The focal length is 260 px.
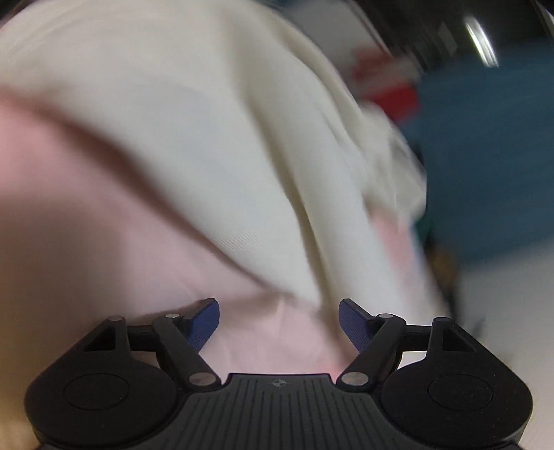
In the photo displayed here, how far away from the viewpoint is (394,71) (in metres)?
0.884

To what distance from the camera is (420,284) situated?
2.256ft

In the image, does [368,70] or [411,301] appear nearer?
[411,301]

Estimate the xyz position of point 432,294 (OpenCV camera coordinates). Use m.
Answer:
(0.575, 0.249, 0.817)

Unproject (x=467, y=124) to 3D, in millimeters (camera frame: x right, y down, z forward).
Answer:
(1208, -666, 1248)

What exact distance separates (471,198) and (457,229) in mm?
301

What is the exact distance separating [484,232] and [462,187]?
0.489 m

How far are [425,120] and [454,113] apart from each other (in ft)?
0.686

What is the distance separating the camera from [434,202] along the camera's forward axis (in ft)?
5.457

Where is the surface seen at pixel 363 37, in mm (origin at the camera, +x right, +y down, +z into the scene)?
(521, -1161, 1236)

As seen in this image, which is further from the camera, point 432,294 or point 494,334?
point 494,334

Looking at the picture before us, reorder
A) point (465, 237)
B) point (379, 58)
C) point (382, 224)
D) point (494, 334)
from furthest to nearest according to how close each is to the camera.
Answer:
point (465, 237), point (494, 334), point (379, 58), point (382, 224)

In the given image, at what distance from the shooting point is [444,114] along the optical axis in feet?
4.174

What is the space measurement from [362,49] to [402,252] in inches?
54.35

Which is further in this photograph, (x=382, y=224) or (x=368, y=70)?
(x=368, y=70)

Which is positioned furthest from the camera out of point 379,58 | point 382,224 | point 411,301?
point 379,58

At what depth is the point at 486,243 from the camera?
1.666m

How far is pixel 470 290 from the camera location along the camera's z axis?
1.750 m

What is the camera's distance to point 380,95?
3.681ft

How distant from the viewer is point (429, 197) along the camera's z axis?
1658mm

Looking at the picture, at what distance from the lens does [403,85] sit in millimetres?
1046

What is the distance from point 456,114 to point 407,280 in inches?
52.69

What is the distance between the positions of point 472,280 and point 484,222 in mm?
579
